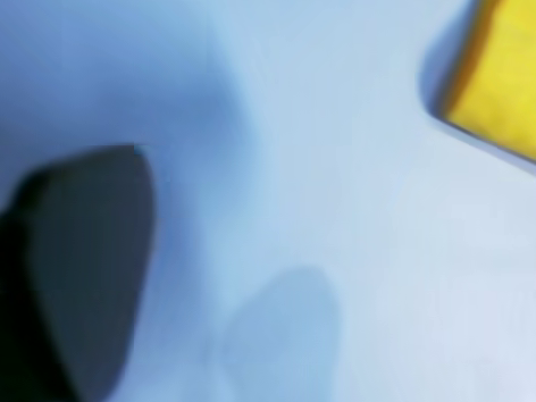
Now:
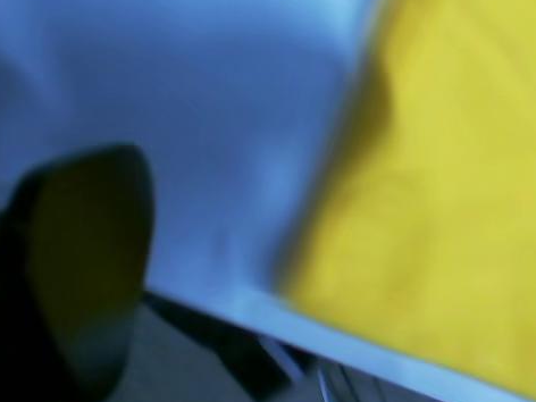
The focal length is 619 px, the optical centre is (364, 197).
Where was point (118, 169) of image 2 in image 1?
on the gripper
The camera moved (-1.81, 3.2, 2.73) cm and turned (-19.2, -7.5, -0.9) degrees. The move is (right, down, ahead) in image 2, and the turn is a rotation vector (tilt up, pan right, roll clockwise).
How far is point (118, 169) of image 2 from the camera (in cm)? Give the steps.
Match in image 1: it moves with the camera, so can't triangulate
Depth by eye ≈ 9.4 cm
